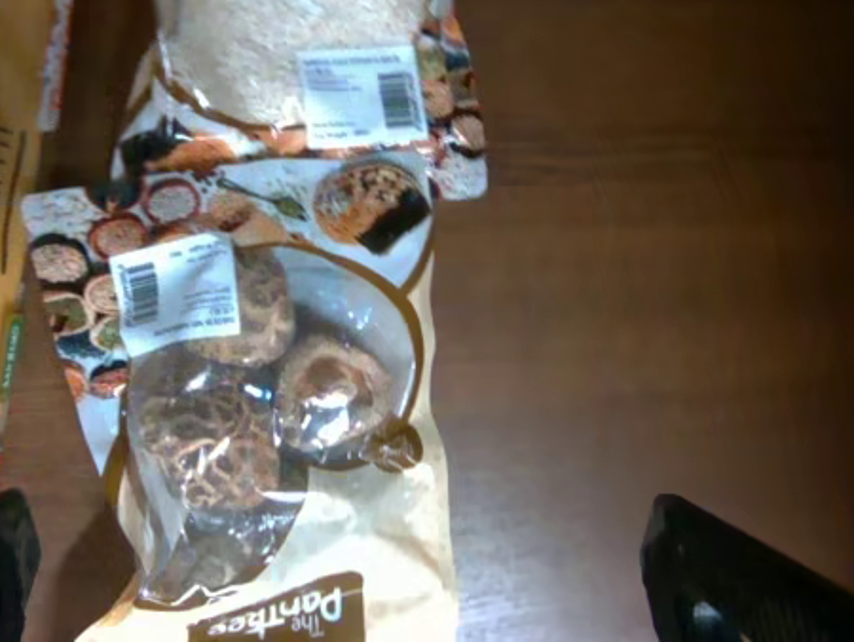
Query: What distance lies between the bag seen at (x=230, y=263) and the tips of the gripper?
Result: 15.0 centimeters
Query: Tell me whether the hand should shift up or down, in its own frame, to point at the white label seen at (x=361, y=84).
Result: up
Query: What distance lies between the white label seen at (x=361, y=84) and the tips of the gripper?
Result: 19.6 centimeters
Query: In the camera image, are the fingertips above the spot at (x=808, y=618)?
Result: yes
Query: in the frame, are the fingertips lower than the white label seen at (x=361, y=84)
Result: yes
